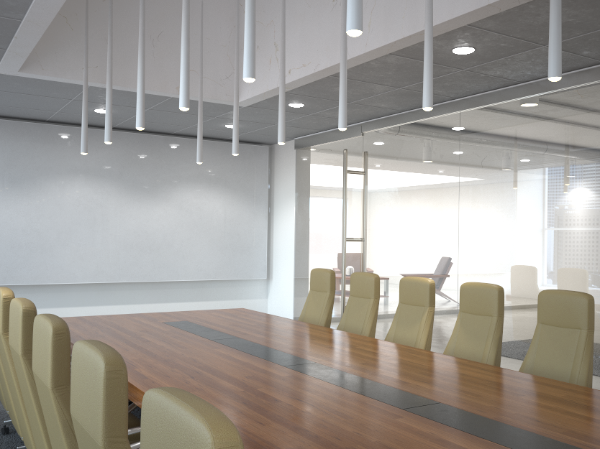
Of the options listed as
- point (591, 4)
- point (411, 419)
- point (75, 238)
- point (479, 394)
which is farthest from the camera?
point (75, 238)

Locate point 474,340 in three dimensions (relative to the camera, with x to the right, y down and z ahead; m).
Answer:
(1.42, 0.95, 5.13)

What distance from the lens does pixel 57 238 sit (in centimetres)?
1000

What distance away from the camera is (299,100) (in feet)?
26.8

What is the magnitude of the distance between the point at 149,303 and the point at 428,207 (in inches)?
206

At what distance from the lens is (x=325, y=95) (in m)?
7.85

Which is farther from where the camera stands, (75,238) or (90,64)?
(75,238)

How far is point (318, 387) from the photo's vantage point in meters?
3.65

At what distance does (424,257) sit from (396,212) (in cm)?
85

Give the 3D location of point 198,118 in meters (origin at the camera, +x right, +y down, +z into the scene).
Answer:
(-1.21, -1.27, 7.68)

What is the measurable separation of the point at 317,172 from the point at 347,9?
7.94 m

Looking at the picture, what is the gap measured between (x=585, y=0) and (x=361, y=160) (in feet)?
17.1

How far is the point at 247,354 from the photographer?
184 inches

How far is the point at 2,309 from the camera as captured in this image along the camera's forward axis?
3.93 m

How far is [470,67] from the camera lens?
6.42 meters

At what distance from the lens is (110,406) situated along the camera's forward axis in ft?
6.10

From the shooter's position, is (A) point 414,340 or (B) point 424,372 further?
(A) point 414,340

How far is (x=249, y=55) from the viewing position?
3.55m

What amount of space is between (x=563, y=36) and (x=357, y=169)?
15.0 feet

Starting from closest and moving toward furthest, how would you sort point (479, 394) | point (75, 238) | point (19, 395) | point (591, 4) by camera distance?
point (479, 394), point (19, 395), point (591, 4), point (75, 238)

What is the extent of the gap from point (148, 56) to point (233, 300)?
5328mm

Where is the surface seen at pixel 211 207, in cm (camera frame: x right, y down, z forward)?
(-155, -29, 1132)

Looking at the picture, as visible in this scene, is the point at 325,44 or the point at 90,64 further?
the point at 90,64
